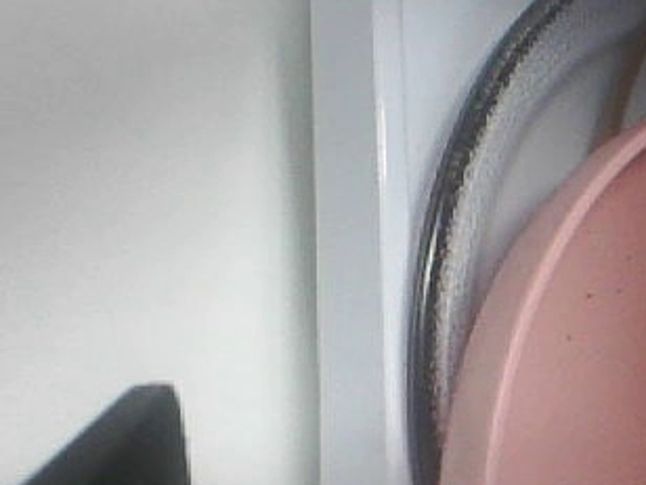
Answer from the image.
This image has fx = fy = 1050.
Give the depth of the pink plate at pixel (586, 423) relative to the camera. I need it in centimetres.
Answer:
25.5
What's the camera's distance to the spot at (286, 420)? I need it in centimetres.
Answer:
26.7
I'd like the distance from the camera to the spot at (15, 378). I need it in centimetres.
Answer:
23.3
